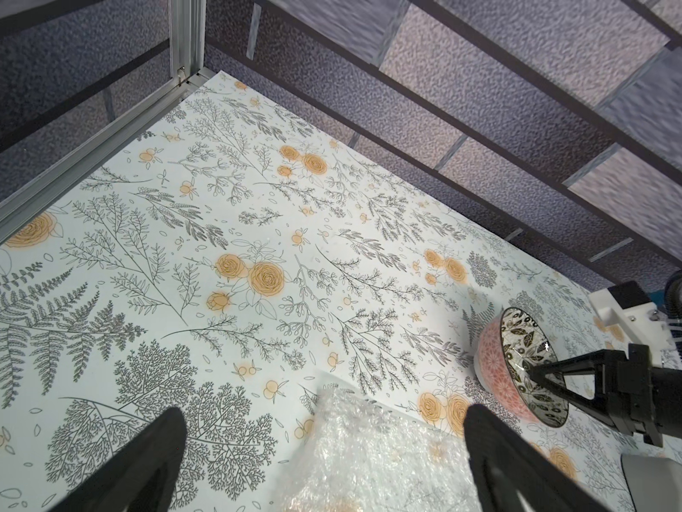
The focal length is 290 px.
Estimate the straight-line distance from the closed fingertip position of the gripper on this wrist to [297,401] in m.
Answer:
0.186

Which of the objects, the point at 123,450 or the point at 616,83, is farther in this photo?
the point at 616,83

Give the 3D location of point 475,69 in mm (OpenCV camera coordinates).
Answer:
(179, -236, 400)

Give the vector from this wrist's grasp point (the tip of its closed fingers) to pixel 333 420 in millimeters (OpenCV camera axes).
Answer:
(-1, 86, 161)

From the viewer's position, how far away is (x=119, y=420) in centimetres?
20.1

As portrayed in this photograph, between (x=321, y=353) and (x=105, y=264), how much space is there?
0.708 ft

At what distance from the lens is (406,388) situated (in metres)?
0.318

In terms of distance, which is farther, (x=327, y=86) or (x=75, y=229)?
(x=327, y=86)

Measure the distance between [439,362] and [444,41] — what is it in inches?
15.05

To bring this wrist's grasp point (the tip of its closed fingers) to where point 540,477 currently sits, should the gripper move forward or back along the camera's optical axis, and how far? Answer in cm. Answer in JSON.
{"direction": "back", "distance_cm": 2.7}

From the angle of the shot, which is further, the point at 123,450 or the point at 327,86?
the point at 327,86

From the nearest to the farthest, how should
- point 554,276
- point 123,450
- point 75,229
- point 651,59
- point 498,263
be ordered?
point 123,450 → point 75,229 → point 651,59 → point 498,263 → point 554,276

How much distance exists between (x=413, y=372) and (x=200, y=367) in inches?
8.76

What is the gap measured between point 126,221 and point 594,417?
1.633 ft

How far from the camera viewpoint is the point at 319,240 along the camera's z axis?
1.191ft

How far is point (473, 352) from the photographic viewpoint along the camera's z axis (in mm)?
384

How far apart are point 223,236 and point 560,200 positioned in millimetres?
539

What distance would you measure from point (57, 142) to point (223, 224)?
0.680ft

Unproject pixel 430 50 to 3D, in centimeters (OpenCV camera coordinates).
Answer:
(11.8, -25.8, 39.3)

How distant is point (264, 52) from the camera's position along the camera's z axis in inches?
16.96

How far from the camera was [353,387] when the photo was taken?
0.961 feet

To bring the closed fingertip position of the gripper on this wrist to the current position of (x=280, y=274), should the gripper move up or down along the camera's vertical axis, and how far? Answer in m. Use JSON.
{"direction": "up", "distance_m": 0.031}

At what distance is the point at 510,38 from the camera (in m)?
0.371

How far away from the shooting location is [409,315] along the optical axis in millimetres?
367

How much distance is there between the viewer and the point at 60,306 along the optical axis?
215 millimetres

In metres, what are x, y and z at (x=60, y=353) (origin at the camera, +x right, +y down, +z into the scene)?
(-0.213, 0.069, 0.203)

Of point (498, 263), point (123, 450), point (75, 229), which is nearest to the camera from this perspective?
point (123, 450)
